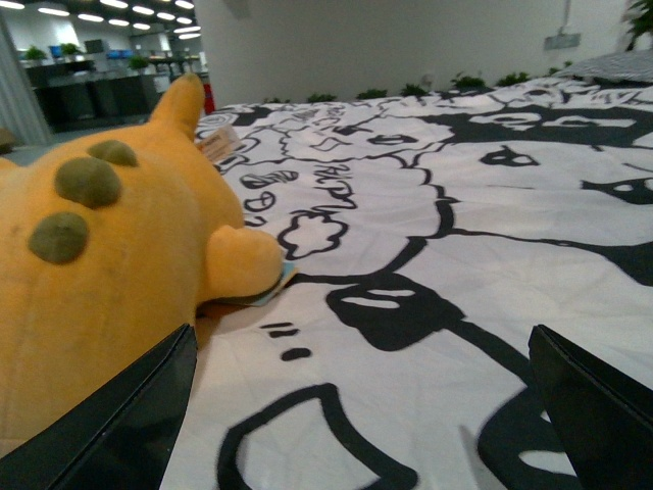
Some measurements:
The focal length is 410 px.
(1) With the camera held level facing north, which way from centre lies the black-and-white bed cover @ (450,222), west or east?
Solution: East.
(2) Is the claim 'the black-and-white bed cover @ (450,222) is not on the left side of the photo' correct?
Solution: Yes.
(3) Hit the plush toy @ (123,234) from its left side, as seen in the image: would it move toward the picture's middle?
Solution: Yes.
